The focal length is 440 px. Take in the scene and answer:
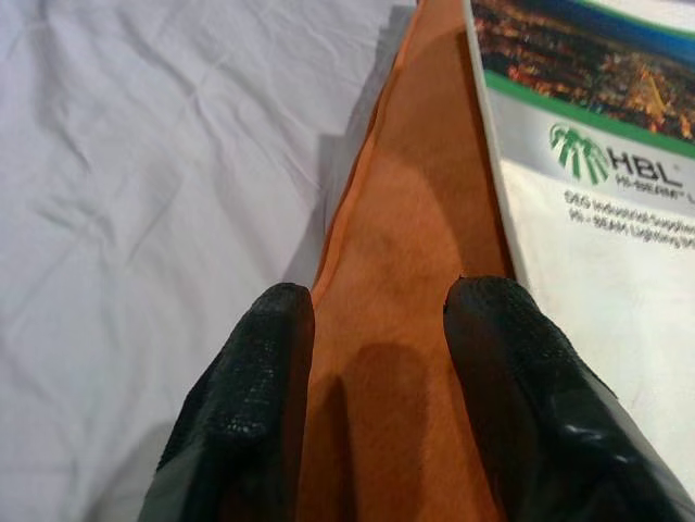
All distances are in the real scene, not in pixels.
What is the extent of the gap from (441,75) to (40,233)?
219mm

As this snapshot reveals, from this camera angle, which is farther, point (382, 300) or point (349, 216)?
point (349, 216)

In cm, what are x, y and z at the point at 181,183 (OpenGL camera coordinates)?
(-10.0, 4.5, -25.6)

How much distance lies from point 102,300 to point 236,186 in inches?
3.82

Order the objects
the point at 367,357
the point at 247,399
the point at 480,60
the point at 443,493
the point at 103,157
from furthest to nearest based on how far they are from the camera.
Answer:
the point at 103,157 > the point at 480,60 > the point at 367,357 > the point at 443,493 > the point at 247,399

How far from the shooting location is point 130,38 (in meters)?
0.30

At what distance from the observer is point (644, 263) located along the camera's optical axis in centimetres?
14.2

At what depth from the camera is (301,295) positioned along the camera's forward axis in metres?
0.10

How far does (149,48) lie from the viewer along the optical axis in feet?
0.99

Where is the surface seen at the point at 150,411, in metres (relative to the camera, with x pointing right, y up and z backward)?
(-0.089, -0.066, -0.191)

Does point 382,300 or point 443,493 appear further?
point 382,300

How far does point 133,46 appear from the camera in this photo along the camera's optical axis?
0.980ft

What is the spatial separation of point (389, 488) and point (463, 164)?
0.414 feet

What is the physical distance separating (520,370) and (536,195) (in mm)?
95

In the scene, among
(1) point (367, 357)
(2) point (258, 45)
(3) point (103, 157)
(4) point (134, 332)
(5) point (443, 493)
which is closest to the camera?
(5) point (443, 493)

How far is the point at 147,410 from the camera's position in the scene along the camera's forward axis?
0.19 m

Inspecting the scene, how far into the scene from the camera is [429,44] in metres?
0.26

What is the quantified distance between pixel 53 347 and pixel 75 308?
2.0 cm

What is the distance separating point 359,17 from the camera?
37.6 centimetres

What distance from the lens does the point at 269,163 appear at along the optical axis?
0.909 ft

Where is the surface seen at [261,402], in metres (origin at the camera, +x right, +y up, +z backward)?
(-0.013, -0.020, -0.060)

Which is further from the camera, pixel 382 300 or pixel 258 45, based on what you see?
pixel 258 45

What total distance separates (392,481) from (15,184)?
0.809 ft
